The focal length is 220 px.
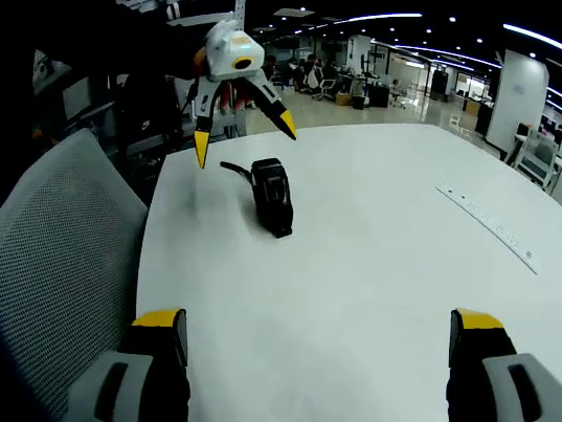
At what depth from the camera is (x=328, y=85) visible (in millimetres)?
4627

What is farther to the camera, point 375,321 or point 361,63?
point 361,63

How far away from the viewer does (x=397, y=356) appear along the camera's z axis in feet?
0.535

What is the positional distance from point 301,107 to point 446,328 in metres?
4.586

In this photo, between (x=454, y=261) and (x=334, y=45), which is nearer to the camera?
(x=454, y=261)

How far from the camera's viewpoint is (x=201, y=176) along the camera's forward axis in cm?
46.8

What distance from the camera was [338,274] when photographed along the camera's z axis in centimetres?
25.5

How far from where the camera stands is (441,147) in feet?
2.034

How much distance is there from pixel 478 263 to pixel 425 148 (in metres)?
0.496

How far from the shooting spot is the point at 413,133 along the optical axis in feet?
2.353

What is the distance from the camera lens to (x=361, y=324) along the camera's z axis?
0.200 m

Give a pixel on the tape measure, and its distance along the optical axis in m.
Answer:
[272, 196], 0.296 m

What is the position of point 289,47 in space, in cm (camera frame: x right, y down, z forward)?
(7.5, -487.7, 535.5)

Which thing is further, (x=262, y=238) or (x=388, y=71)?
(x=388, y=71)

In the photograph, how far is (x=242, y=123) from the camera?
3.567 feet

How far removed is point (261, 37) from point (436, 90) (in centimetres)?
546.8

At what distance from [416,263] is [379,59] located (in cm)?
682.2

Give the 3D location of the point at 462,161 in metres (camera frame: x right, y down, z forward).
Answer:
(0.577, -0.162, 0.529)
